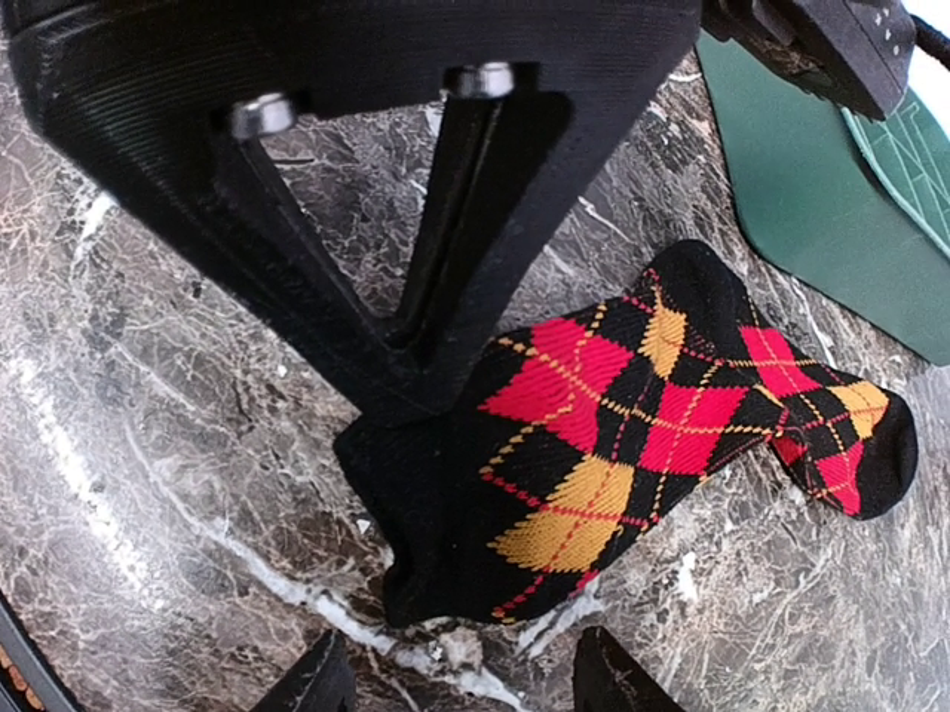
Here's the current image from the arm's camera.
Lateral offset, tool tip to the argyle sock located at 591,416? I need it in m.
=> right by 0.036 meters
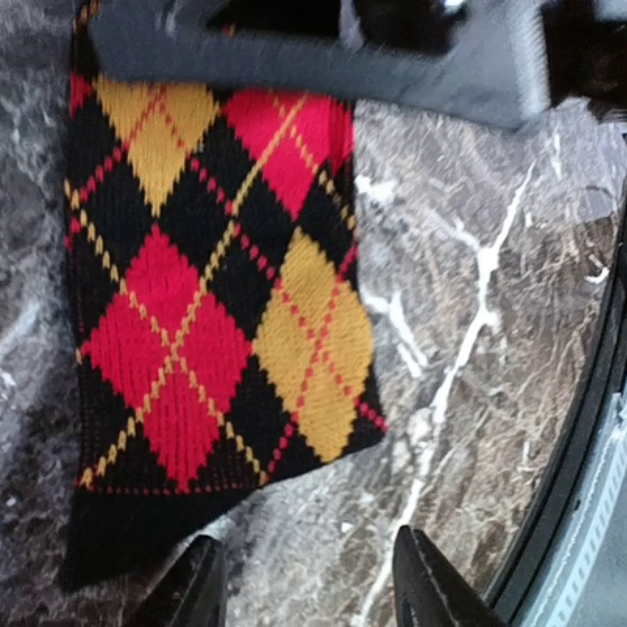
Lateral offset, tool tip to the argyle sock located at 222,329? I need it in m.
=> left by 0.021 meters
